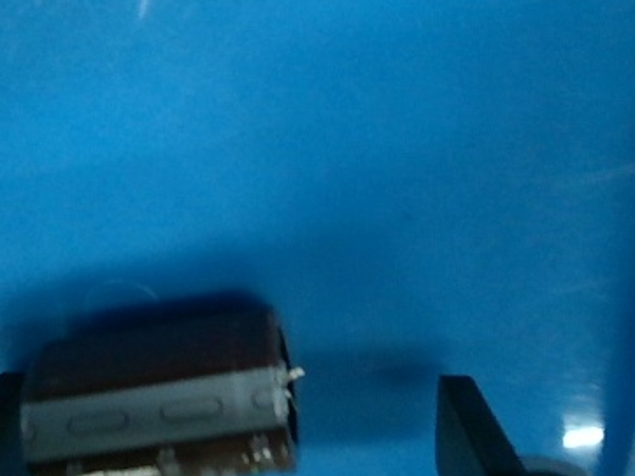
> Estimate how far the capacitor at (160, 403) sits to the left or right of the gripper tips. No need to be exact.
1 cm left.
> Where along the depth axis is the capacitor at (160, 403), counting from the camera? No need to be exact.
Approximately 12 cm.
